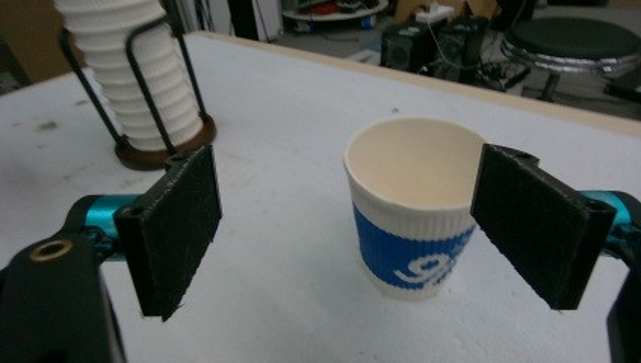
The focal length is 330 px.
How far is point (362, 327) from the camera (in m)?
0.194
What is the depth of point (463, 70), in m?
1.638
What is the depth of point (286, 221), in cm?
26.2
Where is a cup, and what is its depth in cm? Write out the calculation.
Pixel: (413, 156)
Opposite edges: (398, 297), (417, 118)
Size in pixels = √((417 - 398)² + (297 - 118)²) = 180 px
Actual size ≈ 10.8 cm
Depth = focal length · actual size / size in pixels = 330 · 10.8 / 180 = 19.8 cm
